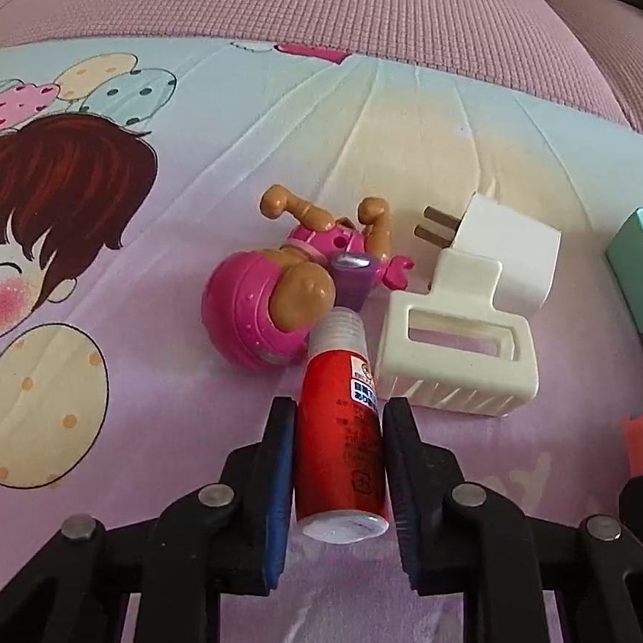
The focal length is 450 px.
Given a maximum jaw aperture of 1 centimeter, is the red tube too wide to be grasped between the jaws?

Yes.

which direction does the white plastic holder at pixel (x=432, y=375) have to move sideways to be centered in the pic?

Left.

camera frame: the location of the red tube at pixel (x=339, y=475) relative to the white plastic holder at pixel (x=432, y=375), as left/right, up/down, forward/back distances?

2.8 centimeters to the left, 1.8 centimeters down, 3.0 centimeters back.

